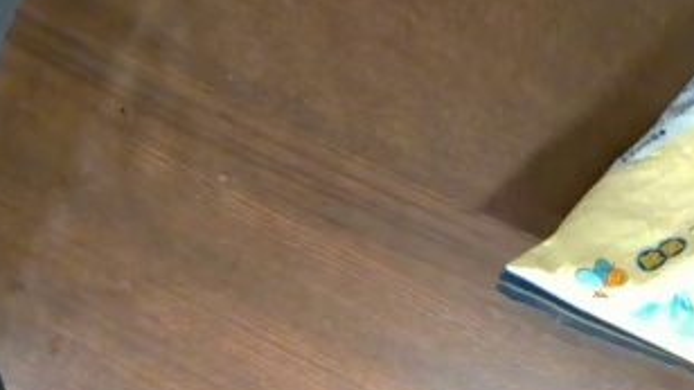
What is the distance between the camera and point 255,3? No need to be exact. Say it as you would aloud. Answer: twelve inches
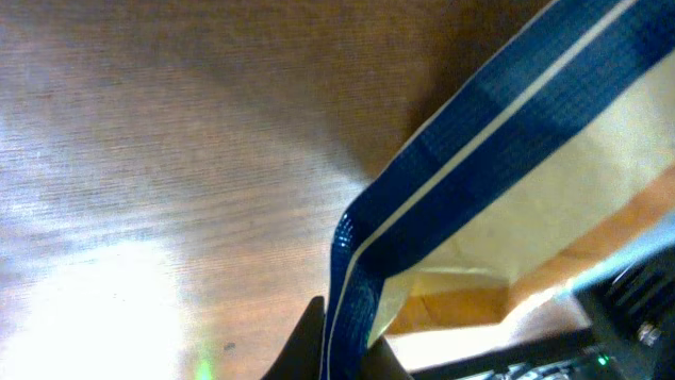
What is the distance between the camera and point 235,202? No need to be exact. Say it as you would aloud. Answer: five inches
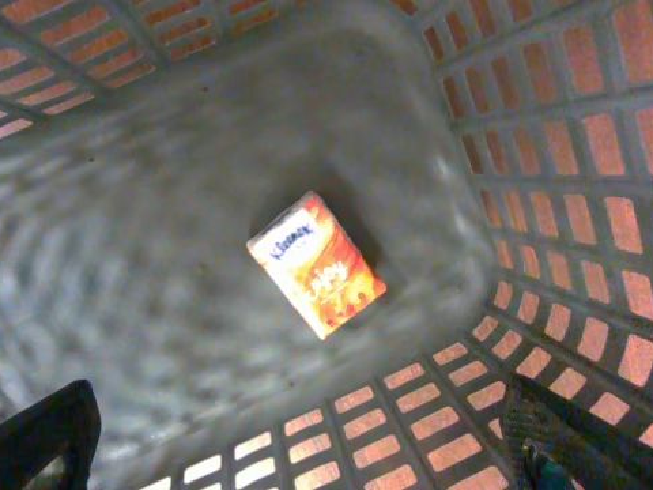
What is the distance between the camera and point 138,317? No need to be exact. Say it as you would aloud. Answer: eleven inches
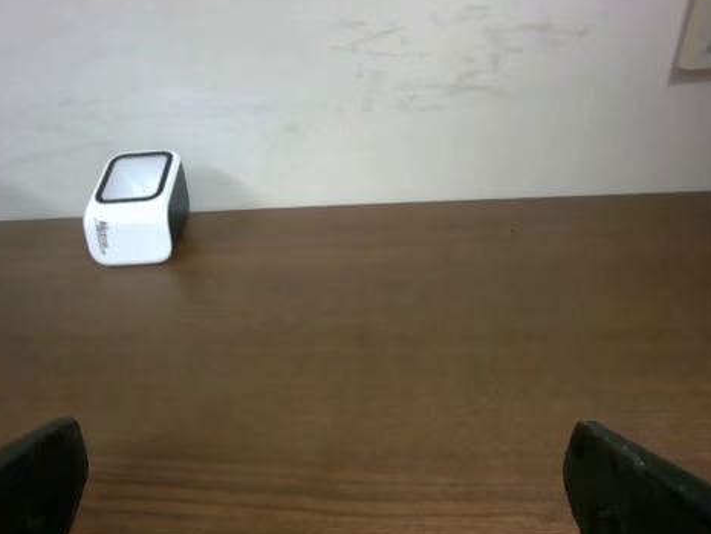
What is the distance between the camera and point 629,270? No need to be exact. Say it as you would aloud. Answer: eighteen inches
